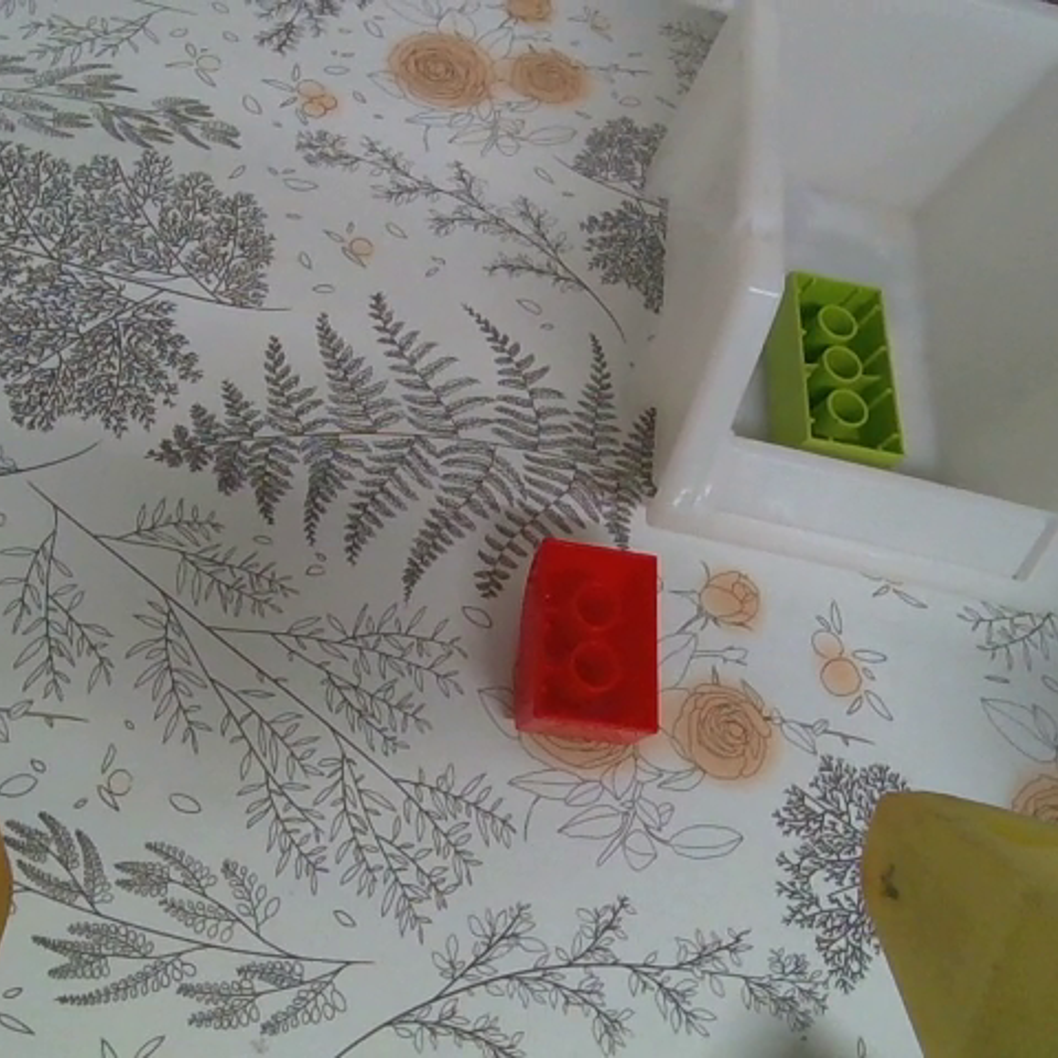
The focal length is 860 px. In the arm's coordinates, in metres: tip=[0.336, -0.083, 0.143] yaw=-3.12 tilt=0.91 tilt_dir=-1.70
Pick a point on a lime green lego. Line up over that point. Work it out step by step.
Lime green lego: at (834, 406)
Going straight down, the gripper lands at: (333, 895)
Gap right in the picture ~ 0.148 m
Gap up in the picture ~ 0.139 m
Picture right, in the arm's axes = (cos(yaw), sin(yaw)) = (cos(-3.12), sin(-3.12)) = (-1.000, -0.022)
Picture up, in the arm's axes = (-sin(yaw), cos(yaw)) = (0.022, -1.000)
Move = gap right * picture right + gap up * picture up = 0.148 * (-1.000, -0.022) + 0.139 * (0.022, -1.000) = (-0.145, -0.142) m
New position = tip + move = (0.336, -0.083) + (-0.145, -0.142) = (0.191, -0.225) m
Distance to move = sqrt((-0.145)**2 + (-0.142)**2) = 0.203 m
Lined up before moving (within 0.02 m)? 0.203 >= 0.02, so no
